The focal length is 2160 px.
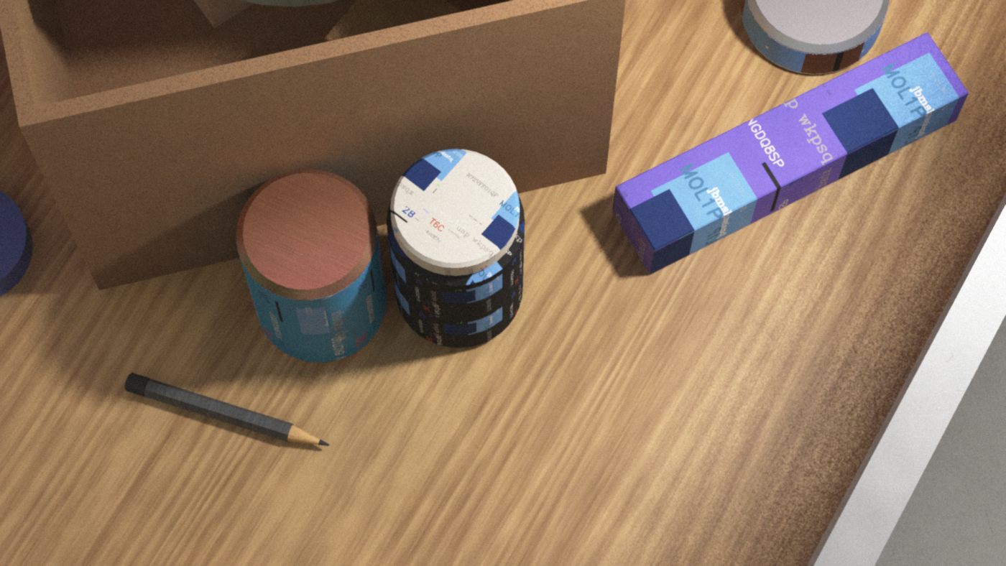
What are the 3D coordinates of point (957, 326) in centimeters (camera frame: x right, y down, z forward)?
(18.0, 1.7, 85.6)

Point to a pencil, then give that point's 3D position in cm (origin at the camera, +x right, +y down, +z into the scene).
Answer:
[218, 410], at (-15.8, 7.1, 120.1)

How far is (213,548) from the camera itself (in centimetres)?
118.3

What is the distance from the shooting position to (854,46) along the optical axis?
1.259 metres

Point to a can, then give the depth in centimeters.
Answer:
[312,264], 112.5 centimeters

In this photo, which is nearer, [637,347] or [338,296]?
[338,296]

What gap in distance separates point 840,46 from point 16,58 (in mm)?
481

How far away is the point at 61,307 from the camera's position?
123.3 cm

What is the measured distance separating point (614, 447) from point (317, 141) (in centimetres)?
24.2

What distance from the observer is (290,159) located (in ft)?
3.736

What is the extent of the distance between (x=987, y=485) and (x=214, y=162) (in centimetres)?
117.3

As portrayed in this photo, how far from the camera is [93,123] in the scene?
104.7 centimetres

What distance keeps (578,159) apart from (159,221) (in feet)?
0.789

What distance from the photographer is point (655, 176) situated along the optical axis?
1.221 metres

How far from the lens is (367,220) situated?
113.4 cm

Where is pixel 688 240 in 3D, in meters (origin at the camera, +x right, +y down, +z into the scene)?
(0.105, -0.024, 1.220)

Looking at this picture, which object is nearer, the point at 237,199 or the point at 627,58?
the point at 237,199

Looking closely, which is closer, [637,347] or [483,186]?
[483,186]

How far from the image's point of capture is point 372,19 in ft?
4.019
